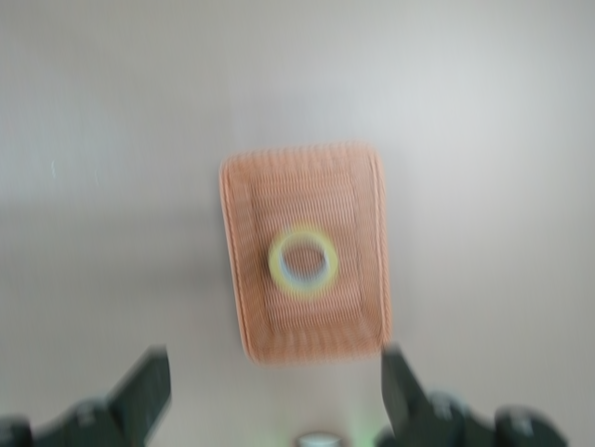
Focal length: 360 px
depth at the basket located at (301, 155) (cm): 53.5
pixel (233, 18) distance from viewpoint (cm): 54.2
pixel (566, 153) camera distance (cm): 56.6
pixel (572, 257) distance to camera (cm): 60.0
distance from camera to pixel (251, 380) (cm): 66.4
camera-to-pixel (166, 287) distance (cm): 63.2
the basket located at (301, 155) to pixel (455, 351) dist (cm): 44.3
